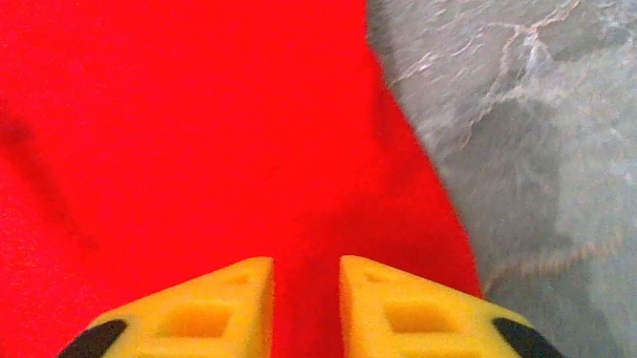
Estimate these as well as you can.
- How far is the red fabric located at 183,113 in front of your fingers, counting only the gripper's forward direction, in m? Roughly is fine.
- 0.05 m
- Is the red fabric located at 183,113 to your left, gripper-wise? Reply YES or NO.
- YES
